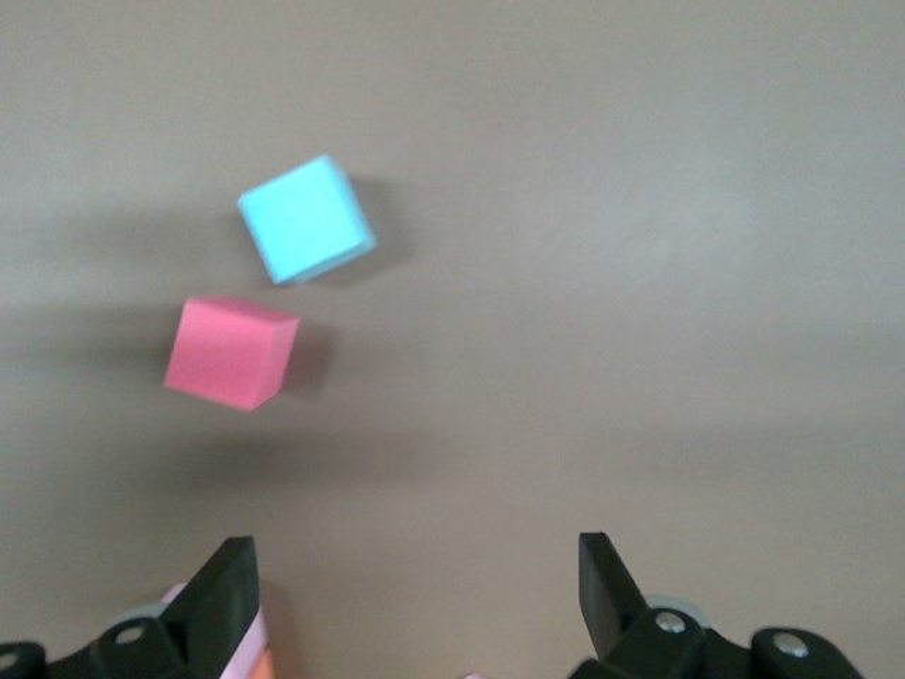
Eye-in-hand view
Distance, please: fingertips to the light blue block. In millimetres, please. 240
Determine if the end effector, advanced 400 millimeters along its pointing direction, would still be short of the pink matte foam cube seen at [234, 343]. No
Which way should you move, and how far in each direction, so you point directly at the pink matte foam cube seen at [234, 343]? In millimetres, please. left by 130, up by 37
